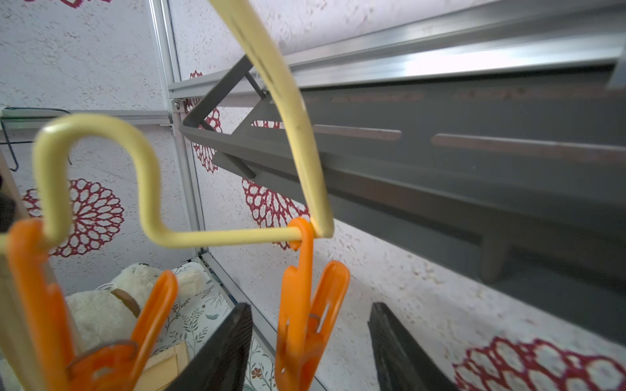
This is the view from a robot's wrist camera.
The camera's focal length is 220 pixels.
<question>Compute the displacement from the fingertips to the orange clothespin at 305,329 in the end-effector frame.</question>
<answer>0.3 cm to the left, 0.1 cm down, 0.5 cm back</answer>
